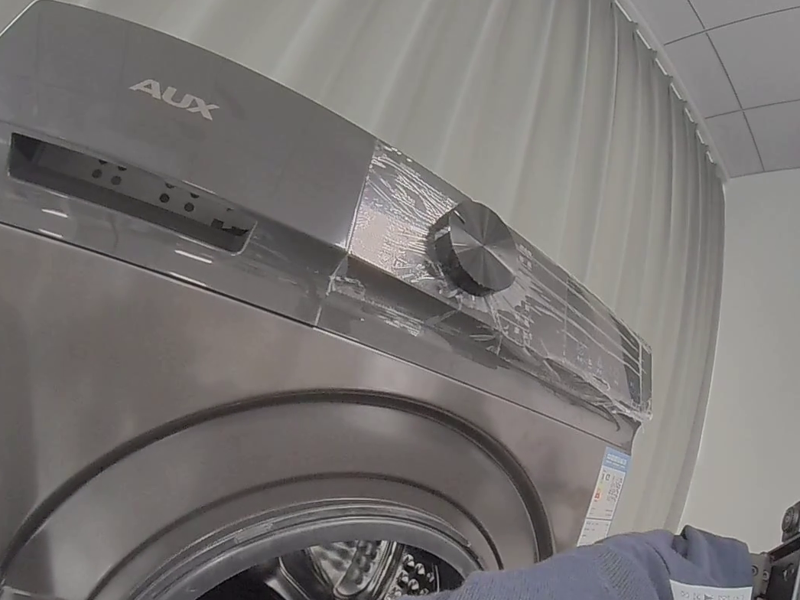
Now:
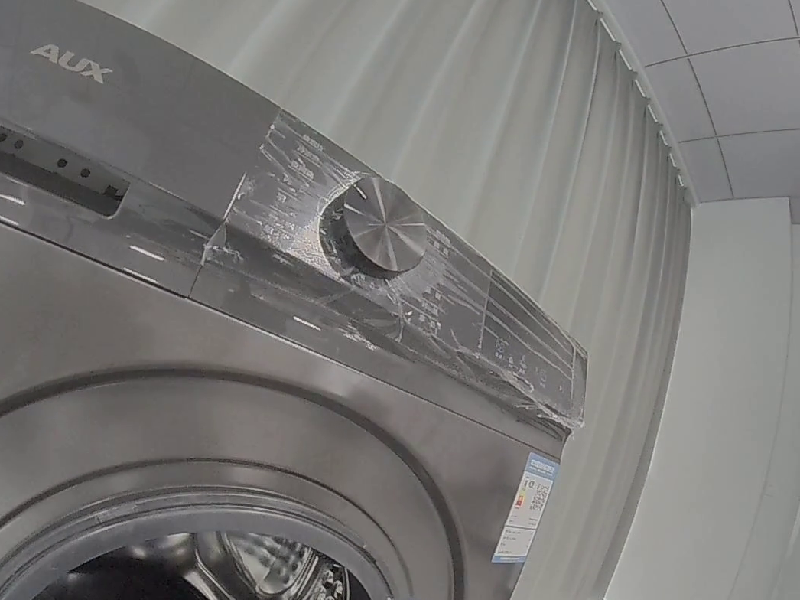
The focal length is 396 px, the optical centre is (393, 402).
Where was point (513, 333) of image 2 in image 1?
[589, 335]
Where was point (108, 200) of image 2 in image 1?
[220, 233]
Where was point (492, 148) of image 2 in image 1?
[526, 141]
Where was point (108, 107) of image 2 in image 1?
[218, 143]
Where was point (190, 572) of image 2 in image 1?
[274, 581]
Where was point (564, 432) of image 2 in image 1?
[635, 425]
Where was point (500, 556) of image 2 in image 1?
[580, 548]
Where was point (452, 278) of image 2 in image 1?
[536, 290]
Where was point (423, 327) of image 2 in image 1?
[518, 338]
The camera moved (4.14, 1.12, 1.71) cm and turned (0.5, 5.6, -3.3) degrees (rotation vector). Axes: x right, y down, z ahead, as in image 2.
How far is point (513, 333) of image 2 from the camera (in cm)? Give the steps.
Same point in image 1: (589, 335)
Lens distortion: too large to triangulate
Depth by eye: about 31.0 cm
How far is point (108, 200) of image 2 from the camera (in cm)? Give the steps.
Same point in image 1: (220, 233)
Lens distortion: too large to triangulate
Depth by eye: about 14.1 cm
